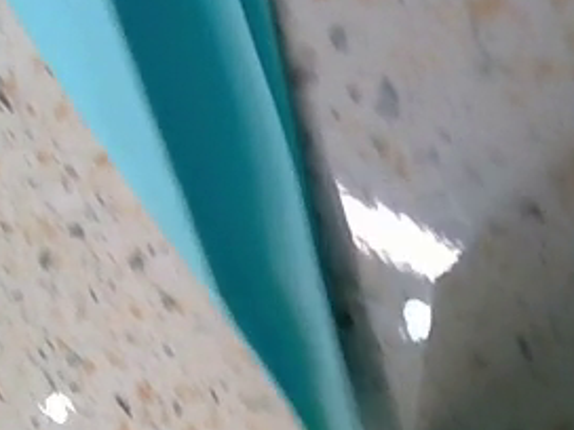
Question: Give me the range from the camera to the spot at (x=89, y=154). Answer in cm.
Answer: 10.6 cm

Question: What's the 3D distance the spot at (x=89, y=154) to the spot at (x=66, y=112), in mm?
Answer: 6 mm

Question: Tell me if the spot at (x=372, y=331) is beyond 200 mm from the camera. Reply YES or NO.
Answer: NO

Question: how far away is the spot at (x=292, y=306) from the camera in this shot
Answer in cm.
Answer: 9.3 cm

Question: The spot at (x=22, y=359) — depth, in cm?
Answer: 12.7 cm

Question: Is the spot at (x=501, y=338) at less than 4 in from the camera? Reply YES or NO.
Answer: YES

